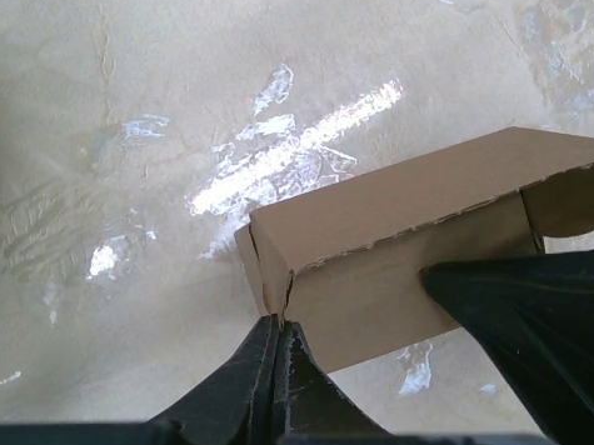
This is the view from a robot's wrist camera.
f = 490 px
[request] Of the surface at column 579, row 41 and the surface at column 310, row 334, which one is farther from the camera? Use a full sentence.
[reply] Given the surface at column 310, row 334 and the surface at column 579, row 41, the farther one from the lens is the surface at column 579, row 41.
[request] Calculate the distance from the surface at column 15, row 1 to the surface at column 310, row 334. Use a full sentence.
[reply] The 3D distance between the surface at column 15, row 1 and the surface at column 310, row 334 comes to 23.0 cm.
[request] What distance is there between the surface at column 151, row 60 and the surface at column 572, row 295? Use a full sentence.
[reply] A straight line from the surface at column 151, row 60 to the surface at column 572, row 295 would be 23.3 cm long.
[request] What distance is the surface at column 537, row 21 from the camera at? Use a full sentence.
[reply] Relative to the camera, the surface at column 537, row 21 sits at a depth of 30.4 cm.
